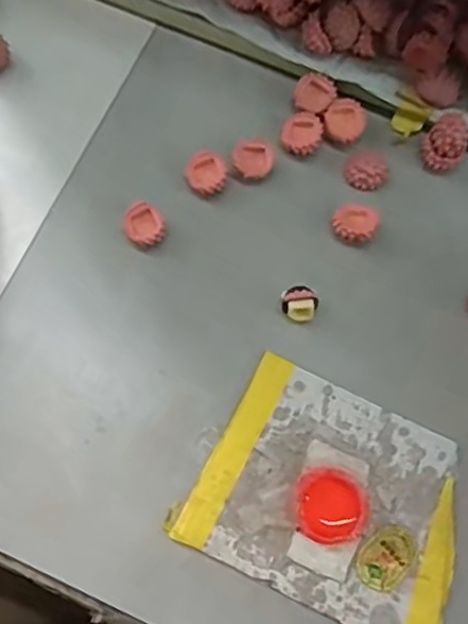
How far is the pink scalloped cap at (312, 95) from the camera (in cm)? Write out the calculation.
Edge pixels: (292, 95), (337, 94)
Physical size: about 2.2 cm
Size in the image = sqrt((337 - 292)^2 + (95 - 94)^2) = 45 px
Focal length: about 630 px
Depth = focal length * physical size / size in the image = 630 * 2.2 / 45 = 30.8 cm
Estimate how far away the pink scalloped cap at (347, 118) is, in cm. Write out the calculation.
Edge pixels: (345, 97), (345, 145)
Physical size: about 2.3 cm
Size in the image = 145 - 97 = 48 px
Depth = focal length * physical size / size in the image = 630 * 2.3 / 48 = 30.2 cm
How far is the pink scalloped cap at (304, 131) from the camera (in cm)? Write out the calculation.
Edge pixels: (301, 111), (301, 157)
Physical size: about 2.2 cm
Size in the image = 157 - 111 = 46 px
Depth = focal length * physical size / size in the image = 630 * 2.2 / 46 = 30.1 cm
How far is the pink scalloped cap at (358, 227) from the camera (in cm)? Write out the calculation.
Edge pixels: (330, 223), (380, 223)
Physical size: about 2.3 cm
Size in the image = 380 - 330 = 50 px
Depth = focal length * physical size / size in the image = 630 * 2.3 / 50 = 29.0 cm
